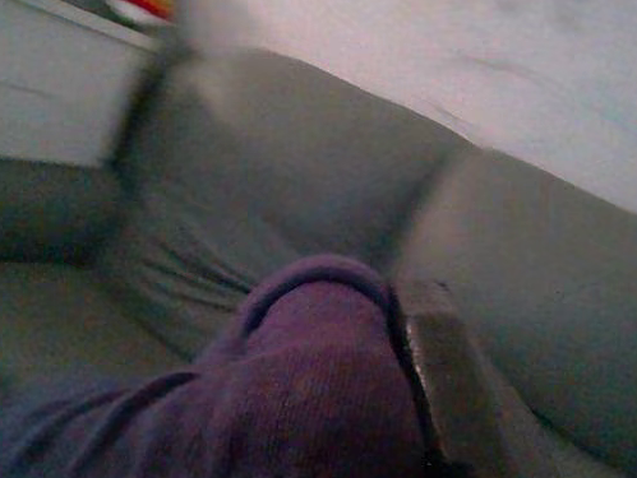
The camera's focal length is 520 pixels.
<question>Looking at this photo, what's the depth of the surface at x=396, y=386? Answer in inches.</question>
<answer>Depth: 2.5in.</answer>
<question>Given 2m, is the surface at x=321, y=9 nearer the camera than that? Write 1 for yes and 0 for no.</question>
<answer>1</answer>
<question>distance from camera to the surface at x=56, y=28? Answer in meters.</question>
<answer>Somewhere near 0.823m.</answer>
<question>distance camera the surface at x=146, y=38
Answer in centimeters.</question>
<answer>Depth: 94.3cm.</answer>
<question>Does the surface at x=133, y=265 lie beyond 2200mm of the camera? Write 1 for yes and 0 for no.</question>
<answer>0</answer>
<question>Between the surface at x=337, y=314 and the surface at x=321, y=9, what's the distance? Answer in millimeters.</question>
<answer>Close to 972mm.</answer>
